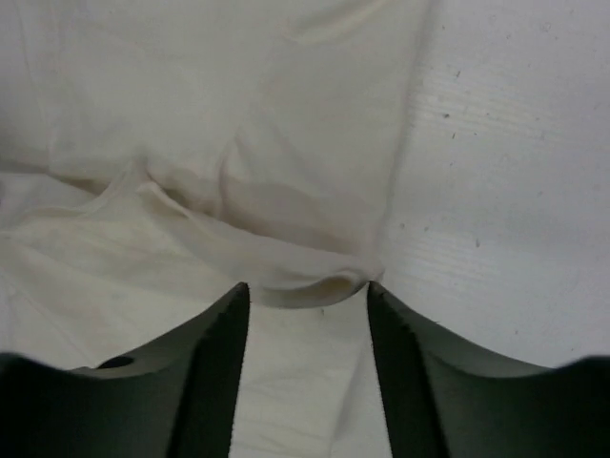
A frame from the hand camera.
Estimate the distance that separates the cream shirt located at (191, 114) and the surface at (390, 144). 108 mm
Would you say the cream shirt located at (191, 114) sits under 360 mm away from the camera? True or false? True
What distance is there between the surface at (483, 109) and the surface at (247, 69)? 121 mm
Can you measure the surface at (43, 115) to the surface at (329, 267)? 186 mm
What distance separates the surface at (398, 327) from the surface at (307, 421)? 217 mm
